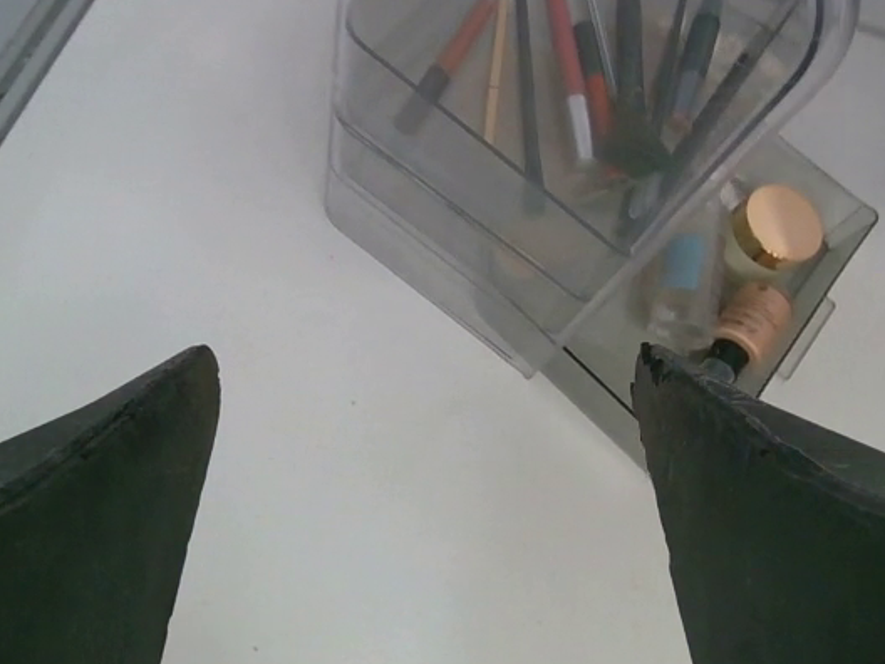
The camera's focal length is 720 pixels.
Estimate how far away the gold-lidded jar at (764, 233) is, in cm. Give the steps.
Physical size ≈ 6.7 cm
Opposite edges: (725, 254), (814, 207)
Size in pixels = √((814 - 725)² + (254 - 207)²) = 101 px
Distance = focal length × physical size / size in pixels = 720 × 6.7 / 101 = 47.8 cm
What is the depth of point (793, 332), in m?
0.449
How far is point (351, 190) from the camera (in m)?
0.413
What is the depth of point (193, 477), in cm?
13.2
